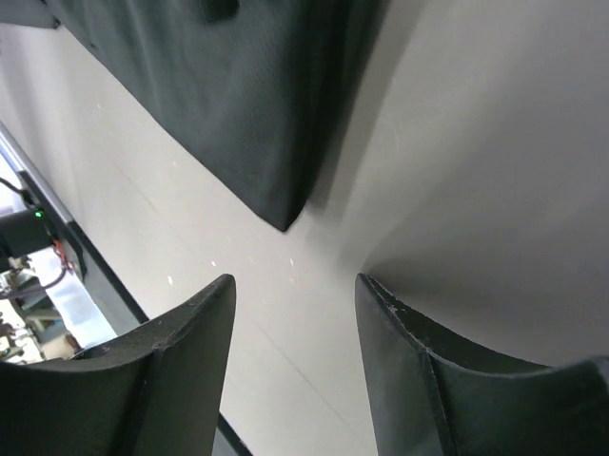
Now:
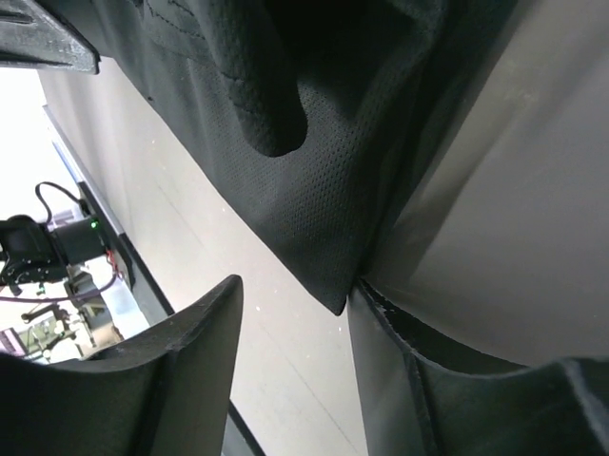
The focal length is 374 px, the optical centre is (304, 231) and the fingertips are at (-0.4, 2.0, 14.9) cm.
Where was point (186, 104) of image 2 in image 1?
[129, 43]
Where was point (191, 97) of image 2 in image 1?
[133, 33]
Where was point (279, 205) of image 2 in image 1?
[222, 117]
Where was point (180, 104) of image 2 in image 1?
[122, 44]
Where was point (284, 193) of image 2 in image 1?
[227, 102]
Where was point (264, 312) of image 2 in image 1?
[219, 266]
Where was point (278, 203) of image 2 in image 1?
[221, 115]
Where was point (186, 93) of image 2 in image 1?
[128, 31]
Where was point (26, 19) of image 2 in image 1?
out of view
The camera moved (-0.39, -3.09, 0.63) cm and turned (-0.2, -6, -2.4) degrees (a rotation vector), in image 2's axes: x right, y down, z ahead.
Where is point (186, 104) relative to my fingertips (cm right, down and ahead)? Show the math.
Same point in image 1: (129, 43)
Lens distortion: small
Corrected for the turn = (129, 43) rotated by (0.2, 6, 2.4) degrees = (182, 43)
Parallax in y = 43 − 104 = -61 px
Pixels from centre = 43 − 231 = -188 px
Depth = (focal length × move down − pixels from centre × move ahead) / parallax = (374 × (-3.09) − (-188) × 0.63) / (-61) = (-1155.66 − (-118.44)) / (-61) = -1037.22 / (-61) = 17.0 cm
Right of the camera = (x − centre x) × depth / focal length = (186 − 304) × 17.0 / 374 = -5.4 cm
Down from the camera = (y − centre y) × depth / focal length = (104 − 231) × 17.0 / 374 = -5.8 cm
Offset = (right, down, depth) − fingertips = (-5.4, -5.8, 17.0) − (-0.4, 2.0, 14.9) = (-5.0, -7.8, 2.1) cm
Between the fingers? no
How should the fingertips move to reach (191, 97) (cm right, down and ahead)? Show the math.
Same point in image 1: (133, 33)
Lens distortion: small
Corrected for the turn = (133, 33) rotated by (0.2, 6, 2.4) degrees = (186, 33)
Parallax in y = 33 − 97 = -64 px
Pixels from centre = 33 − 231 = -198 px
Depth = (focal length × move down − pixels from centre × move ahead) / parallax = (374 × (-3.09) − (-198) × 0.63) / (-64) = (-1155.66 − (-124.74)) / (-64) = -1030.92 / (-64) = 16.1 cm
Right of the camera = (x − centre x) × depth / focal length = (191 − 304) × 16.1 / 374 = -4.9 cm
Down from the camera = (y − centre y) × depth / focal length = (97 − 231) × 16.1 / 374 = -5.8 cm
Offset = (right, down, depth) − fingertips = (-4.9, -5.8, 16.1) − (-0.4, 2.0, 14.9) = (-4.5, -7.8, 1.2) cm
Between the fingers? no
